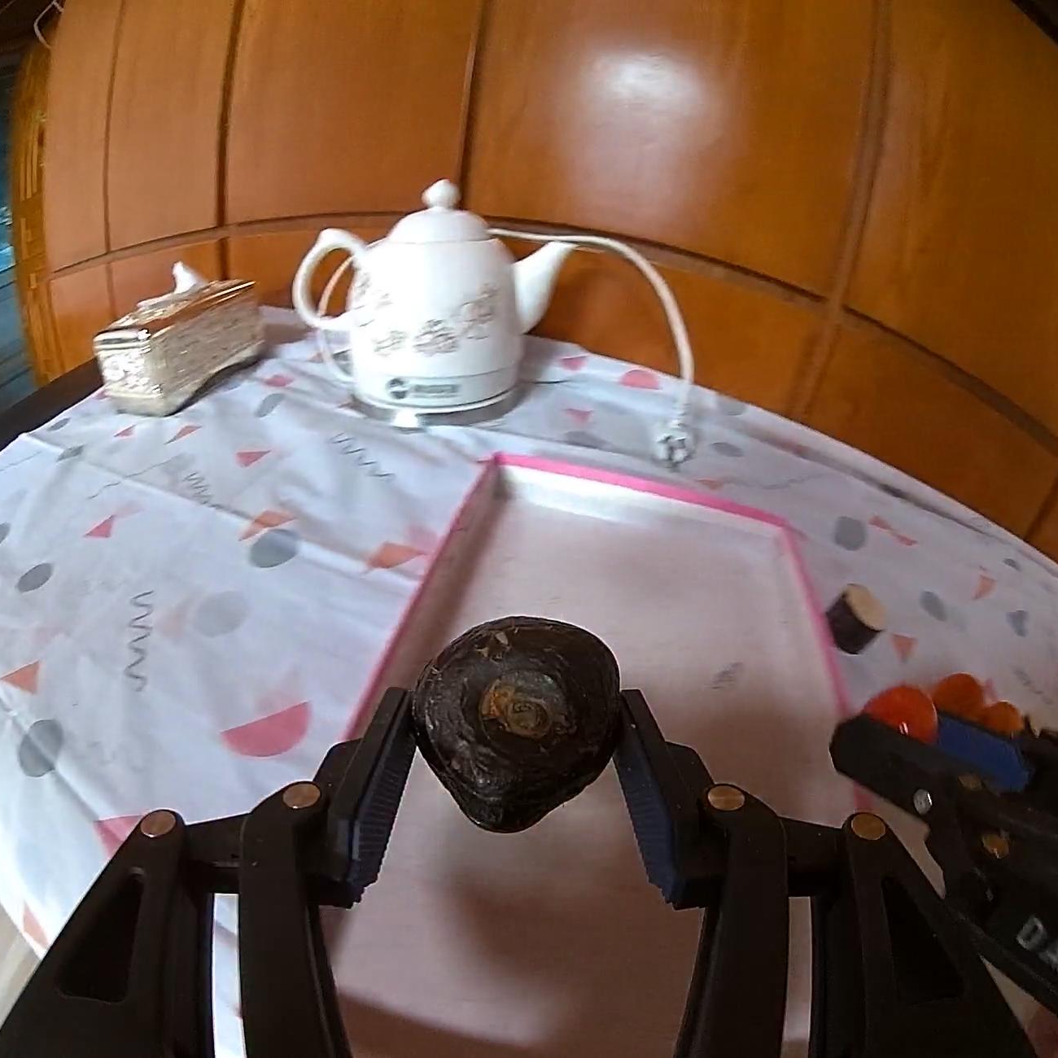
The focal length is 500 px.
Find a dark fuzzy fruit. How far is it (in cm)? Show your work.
Position in the image: (517, 706)
Opposite edges: (434, 773), (609, 651)
Size in pixels = √((609 - 434)² + (773 - 651)²) = 213 px
Real size ≈ 4.7 cm
Depth = focal length · real size / size in pixels = 500 · 4.7 / 213 = 11.0 cm
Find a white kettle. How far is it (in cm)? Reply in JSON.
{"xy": [440, 299], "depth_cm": 32.3}
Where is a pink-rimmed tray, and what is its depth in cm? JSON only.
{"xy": [535, 942], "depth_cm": 12.7}
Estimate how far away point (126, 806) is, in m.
0.135
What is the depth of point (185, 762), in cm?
15.8
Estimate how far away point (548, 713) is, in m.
0.101
